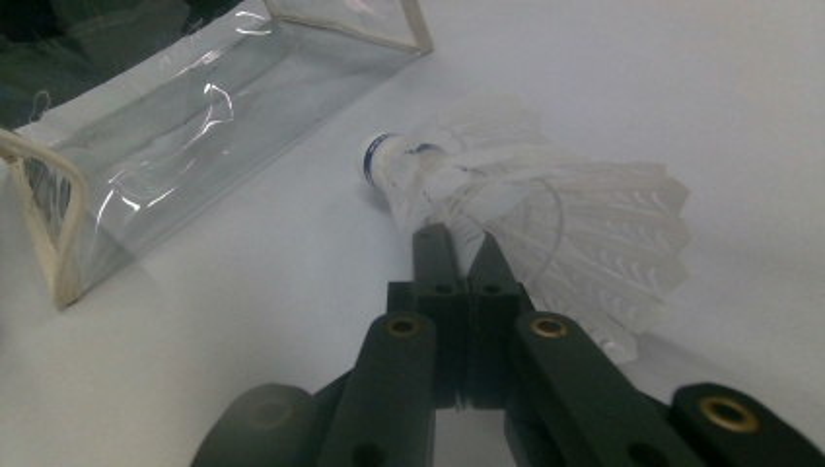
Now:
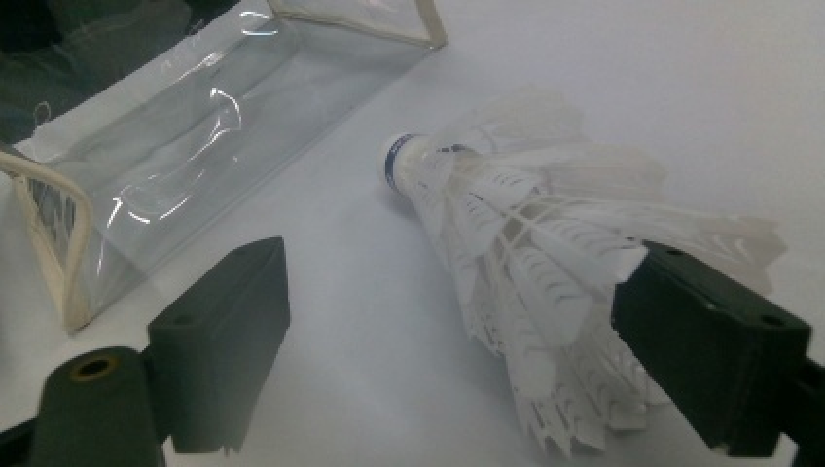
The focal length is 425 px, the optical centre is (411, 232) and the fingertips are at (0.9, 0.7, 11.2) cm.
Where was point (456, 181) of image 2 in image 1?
[418, 179]
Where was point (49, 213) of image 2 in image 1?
[44, 196]
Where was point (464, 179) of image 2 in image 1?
[423, 178]
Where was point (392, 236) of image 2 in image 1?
[367, 228]
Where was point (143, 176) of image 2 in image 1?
[136, 162]
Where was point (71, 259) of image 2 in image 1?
[64, 237]
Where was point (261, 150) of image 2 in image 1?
[251, 143]
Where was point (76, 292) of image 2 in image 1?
[68, 269]
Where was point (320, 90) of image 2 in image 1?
[311, 89]
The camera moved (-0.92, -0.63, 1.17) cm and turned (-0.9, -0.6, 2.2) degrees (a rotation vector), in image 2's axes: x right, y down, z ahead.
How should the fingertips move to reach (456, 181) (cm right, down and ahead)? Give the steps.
Same point in image 1: (418, 179)
Lens distortion: small
Corrected for the turn = (418, 179) rotated by (0.9, 0.6, -2.2) degrees = (420, 172)
Disparity in x = 420 - 456 = -36 px
Pixels from centre = 420 - 411 = 9 px
Depth = (focal length × move right - pixels from centre × move ahead) / disparity = (425 × (-0.92) - 9 × 1.17) / (-36) = (-391 - 10.53) / (-36) = -401.53 / (-36) = 11.2 cm
Right of the camera = (x - centre x) × depth / focal length = (456 - 411) × 11.2 / 425 = 1.2 cm
Down from the camera = (y - centre y) × depth / focal length = (181 - 232) × 11.2 / 425 = -1.3 cm
Offset = (right, down, depth) - fingertips = (1.2, -1.3, 11.2) - (0.9, 0.7, 11.2) = (0.3, -2.0, 0.0) cm
Between the fingers? no
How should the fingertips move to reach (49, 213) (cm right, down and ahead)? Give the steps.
Same point in image 1: (44, 196)
Lens distortion: small
Corrected for the turn = (44, 196) rotated by (0.9, 0.6, -2.2) degrees = (50, 204)
Disparity in y = 204 - 213 = -9 px, too small to triangulate
Depth ≈ 25.3 cm
Right of the camera ≈ -21.8 cm
Down from the camera ≈ -1.2 cm
Offset = (right, down, depth) - fingertips = (-21.8, -1.2, 25.3) - (0.9, 0.7, 11.2) = (-22.7, -1.9, 14.1) cm
Between the fingers? no
